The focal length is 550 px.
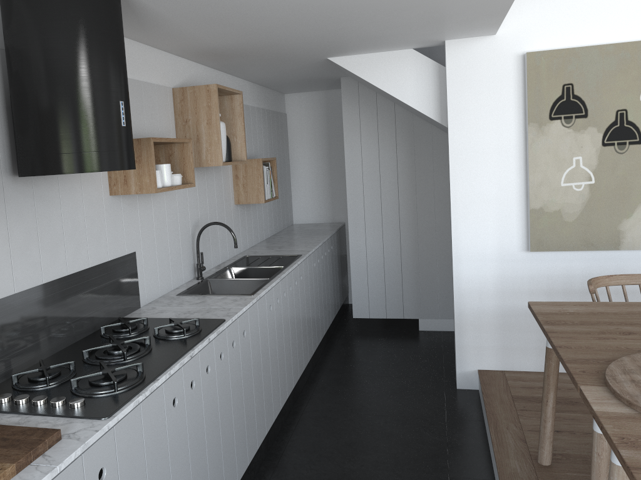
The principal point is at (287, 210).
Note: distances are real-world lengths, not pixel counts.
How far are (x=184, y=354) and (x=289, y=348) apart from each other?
1506mm

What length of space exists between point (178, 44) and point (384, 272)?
9.24 feet

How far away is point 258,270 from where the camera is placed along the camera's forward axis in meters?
3.79

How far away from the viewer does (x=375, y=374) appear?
13.2 feet

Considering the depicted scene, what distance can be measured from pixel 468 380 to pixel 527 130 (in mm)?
1674

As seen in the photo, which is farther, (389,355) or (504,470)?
(389,355)

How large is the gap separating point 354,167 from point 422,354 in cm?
169

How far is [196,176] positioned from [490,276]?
2.02 m

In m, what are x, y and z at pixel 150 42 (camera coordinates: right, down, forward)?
(-0.75, -0.91, 3.00)

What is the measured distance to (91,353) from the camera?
220 cm

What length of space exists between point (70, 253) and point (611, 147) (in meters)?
3.03

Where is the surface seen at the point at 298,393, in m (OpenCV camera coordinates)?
(0.07, 1.24, 3.74)

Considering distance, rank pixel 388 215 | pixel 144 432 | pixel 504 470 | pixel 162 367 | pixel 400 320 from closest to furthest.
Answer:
pixel 144 432, pixel 162 367, pixel 504 470, pixel 388 215, pixel 400 320

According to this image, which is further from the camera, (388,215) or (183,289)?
(388,215)

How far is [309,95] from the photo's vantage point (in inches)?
230

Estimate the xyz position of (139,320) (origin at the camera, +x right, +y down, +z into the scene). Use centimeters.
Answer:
(-67, 50, 251)

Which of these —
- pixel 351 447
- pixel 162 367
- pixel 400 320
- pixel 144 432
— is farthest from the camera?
pixel 400 320

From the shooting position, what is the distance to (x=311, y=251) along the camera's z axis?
14.0ft

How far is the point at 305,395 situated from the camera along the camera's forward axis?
148 inches

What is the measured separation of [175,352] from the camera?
2.15m

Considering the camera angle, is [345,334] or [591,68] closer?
[591,68]

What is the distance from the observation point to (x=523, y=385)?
3.38 metres

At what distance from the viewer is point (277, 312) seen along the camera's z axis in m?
3.31
